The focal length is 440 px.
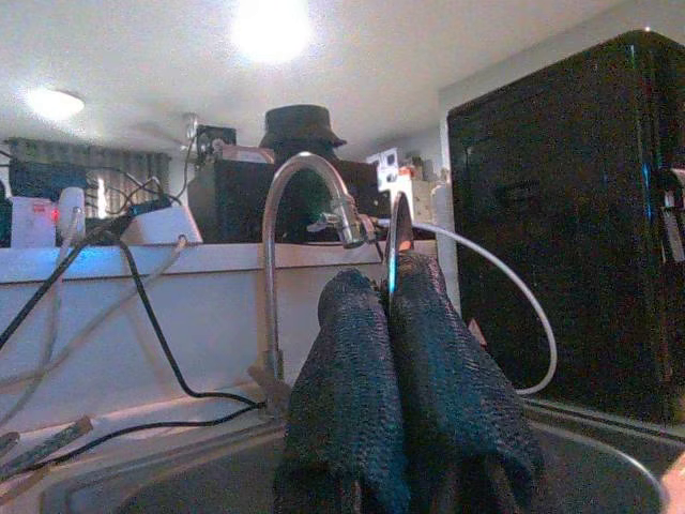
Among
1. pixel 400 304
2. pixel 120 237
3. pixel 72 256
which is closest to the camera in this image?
pixel 400 304

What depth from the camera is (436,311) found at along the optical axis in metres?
0.075

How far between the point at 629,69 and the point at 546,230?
0.678ft

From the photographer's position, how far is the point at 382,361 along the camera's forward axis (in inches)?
2.65

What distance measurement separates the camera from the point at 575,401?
22.02 inches

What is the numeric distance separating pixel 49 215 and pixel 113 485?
0.310 m

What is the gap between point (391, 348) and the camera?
7.6 cm

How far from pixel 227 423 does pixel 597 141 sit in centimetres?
57.9

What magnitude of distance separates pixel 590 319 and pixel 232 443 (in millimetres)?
457

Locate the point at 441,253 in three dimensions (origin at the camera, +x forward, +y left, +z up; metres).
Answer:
(0.738, -0.162, 0.008)

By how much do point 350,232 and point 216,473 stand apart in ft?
1.004

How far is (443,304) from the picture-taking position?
0.077m

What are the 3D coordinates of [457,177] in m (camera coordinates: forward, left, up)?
(0.687, -0.176, 0.129)

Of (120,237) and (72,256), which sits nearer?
(72,256)

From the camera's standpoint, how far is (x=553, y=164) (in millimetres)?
561

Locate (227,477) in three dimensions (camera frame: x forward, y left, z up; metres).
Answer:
(0.483, 0.134, -0.245)

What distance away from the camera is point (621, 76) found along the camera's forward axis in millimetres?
497

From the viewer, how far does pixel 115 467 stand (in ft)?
1.472

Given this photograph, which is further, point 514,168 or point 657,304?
point 514,168

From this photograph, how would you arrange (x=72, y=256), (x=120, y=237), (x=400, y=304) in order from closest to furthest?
(x=400, y=304), (x=72, y=256), (x=120, y=237)

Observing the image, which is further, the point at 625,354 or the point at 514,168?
the point at 514,168

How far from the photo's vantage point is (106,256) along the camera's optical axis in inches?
19.16

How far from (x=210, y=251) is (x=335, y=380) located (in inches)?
20.81
